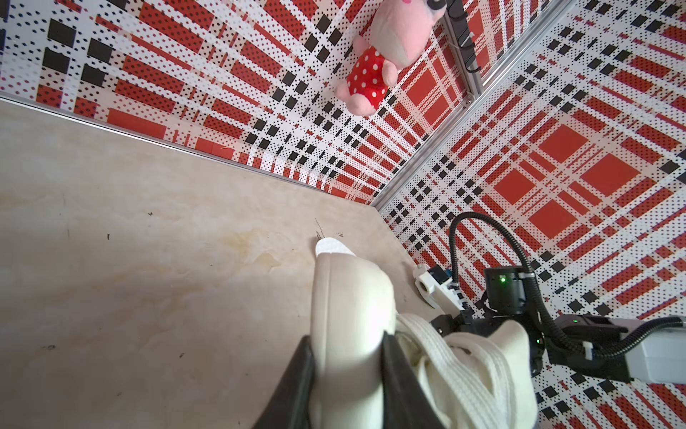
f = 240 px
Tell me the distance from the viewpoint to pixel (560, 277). Close to 577 mm.
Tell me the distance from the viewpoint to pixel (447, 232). Close to 744 mm.
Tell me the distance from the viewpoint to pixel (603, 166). Close to 556 mm.
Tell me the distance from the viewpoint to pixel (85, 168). Close to 256 mm.
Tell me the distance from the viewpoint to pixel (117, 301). Close to 198 mm.
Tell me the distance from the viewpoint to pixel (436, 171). Close to 785 mm.
